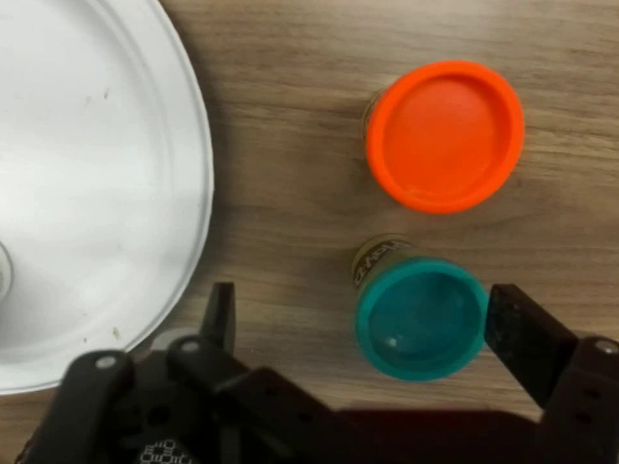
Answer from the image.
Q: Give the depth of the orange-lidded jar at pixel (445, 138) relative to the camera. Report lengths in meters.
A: 0.162 meters.
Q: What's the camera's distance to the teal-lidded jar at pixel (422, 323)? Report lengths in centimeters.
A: 18.6 centimeters.
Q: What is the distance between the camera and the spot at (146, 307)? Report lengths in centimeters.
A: 20.9 centimeters.
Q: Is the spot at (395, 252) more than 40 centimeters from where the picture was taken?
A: Nope.
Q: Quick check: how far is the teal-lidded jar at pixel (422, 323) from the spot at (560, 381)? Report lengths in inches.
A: 3.4 inches.
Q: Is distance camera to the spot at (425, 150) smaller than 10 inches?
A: Yep.
